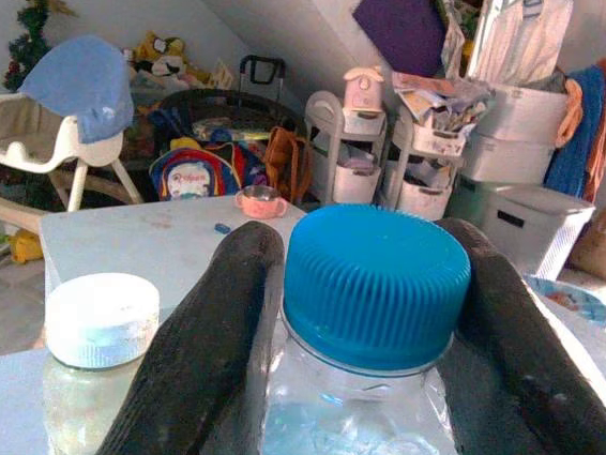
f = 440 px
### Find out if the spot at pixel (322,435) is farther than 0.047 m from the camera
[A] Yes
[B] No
A

